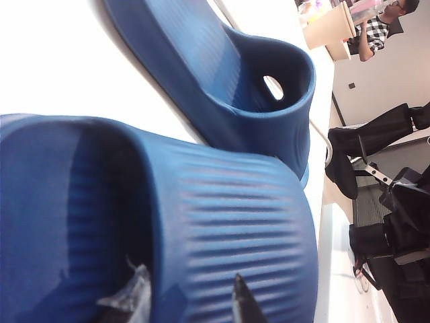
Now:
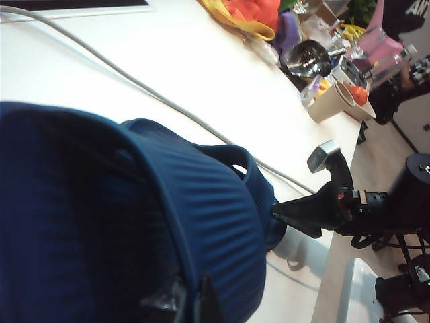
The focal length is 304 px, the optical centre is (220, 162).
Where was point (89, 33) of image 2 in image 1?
out of view
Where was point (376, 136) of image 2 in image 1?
hidden
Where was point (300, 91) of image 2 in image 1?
[298, 6]
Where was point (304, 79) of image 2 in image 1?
out of view
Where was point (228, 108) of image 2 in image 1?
out of view
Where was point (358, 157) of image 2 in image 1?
hidden
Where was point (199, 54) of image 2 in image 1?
out of view
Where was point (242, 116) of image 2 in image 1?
[253, 9]
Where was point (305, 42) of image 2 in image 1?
out of view
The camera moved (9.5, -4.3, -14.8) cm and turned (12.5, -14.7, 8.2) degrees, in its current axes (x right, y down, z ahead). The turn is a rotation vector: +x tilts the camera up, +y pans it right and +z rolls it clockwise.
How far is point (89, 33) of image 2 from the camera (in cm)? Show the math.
Same point in image 1: out of view, so can't triangulate
Depth by eye: about 45.0 cm
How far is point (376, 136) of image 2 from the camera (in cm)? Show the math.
Same point in image 1: hidden, so can't triangulate
Depth by eye: about 354.1 cm
